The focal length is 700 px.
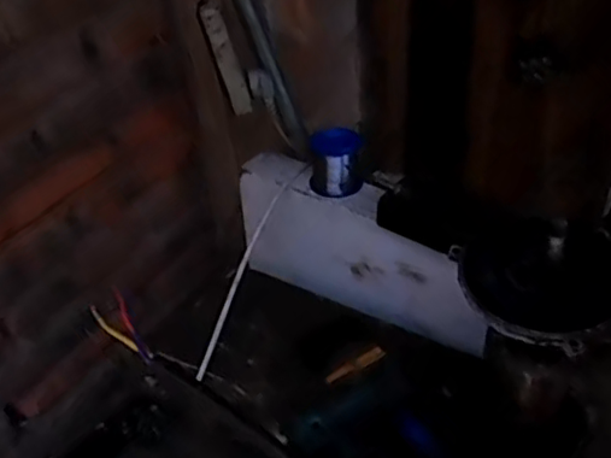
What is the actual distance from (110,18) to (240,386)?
1.549 feet

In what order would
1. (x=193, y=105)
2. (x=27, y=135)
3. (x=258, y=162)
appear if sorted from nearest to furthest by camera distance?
(x=27, y=135) < (x=258, y=162) < (x=193, y=105)

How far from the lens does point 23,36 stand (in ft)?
2.52

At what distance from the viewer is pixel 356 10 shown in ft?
3.40

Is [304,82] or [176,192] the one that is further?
[176,192]

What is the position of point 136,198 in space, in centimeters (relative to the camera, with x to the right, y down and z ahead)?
(-23.8, -4.3, 100.1)

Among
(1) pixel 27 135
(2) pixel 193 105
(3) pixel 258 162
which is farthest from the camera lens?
(2) pixel 193 105

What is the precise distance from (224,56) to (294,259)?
28.3 cm

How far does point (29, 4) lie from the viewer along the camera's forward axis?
76.5 centimetres

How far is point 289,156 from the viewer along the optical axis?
0.94 metres

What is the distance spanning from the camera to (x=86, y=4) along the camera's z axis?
0.83 m

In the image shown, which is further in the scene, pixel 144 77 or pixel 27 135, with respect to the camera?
pixel 144 77

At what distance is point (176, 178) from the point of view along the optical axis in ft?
3.48

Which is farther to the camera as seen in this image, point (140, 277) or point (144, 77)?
point (140, 277)

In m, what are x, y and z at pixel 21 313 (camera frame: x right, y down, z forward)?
(-0.354, 0.106, 0.888)

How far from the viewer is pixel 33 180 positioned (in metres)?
0.83

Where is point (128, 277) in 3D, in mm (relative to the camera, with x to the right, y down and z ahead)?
(-256, 71, 1025)

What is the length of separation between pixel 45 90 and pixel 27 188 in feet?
0.38

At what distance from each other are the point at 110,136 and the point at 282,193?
0.793ft

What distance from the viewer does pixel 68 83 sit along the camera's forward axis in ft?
2.75

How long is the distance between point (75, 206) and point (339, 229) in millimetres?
337

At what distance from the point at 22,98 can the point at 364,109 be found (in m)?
0.52

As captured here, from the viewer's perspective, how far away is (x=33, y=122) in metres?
0.81
